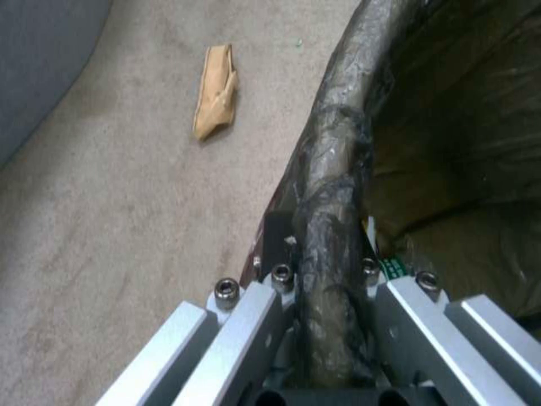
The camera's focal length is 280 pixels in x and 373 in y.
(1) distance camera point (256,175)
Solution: 56.1 cm.
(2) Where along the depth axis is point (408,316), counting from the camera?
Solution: 8.4 cm.
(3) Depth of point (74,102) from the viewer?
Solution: 64.6 cm.
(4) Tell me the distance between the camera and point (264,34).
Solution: 75.0 cm.
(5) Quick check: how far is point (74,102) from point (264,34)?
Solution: 49.0 cm.
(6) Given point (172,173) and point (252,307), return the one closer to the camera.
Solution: Point (252,307).
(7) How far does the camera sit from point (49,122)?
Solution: 61.9 cm.
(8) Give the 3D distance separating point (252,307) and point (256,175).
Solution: 47.8 cm.
